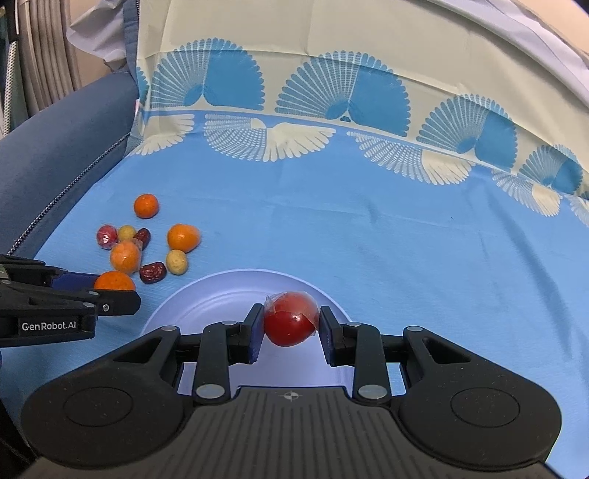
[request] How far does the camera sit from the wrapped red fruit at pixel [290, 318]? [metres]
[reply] 0.128 m from the camera.
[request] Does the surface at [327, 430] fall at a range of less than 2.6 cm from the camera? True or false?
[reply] false
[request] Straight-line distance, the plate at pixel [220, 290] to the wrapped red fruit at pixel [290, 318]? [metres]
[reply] I get 0.153 m.
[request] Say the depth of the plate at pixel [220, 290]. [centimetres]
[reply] That's 26.3 cm.
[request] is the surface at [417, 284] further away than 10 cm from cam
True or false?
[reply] true
